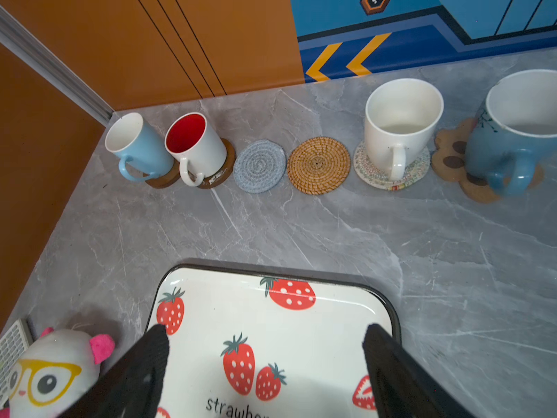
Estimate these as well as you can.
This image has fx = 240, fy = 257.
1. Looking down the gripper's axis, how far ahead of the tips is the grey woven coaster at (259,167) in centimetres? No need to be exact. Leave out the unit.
36
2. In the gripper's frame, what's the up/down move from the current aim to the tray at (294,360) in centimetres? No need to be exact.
22 down
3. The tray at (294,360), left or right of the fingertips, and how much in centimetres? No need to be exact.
3 to the right
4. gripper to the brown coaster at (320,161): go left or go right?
right
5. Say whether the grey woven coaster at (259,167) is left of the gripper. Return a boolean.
True
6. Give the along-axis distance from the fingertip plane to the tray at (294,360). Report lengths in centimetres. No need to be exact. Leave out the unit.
12
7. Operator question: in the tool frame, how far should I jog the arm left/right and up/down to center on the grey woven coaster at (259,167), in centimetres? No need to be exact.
1 to the left and 6 down
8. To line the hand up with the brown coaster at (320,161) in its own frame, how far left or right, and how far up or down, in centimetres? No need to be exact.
9 to the right and 4 down
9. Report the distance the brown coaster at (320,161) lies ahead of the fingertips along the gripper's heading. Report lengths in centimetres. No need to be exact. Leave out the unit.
33
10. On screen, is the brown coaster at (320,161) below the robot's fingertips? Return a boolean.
False
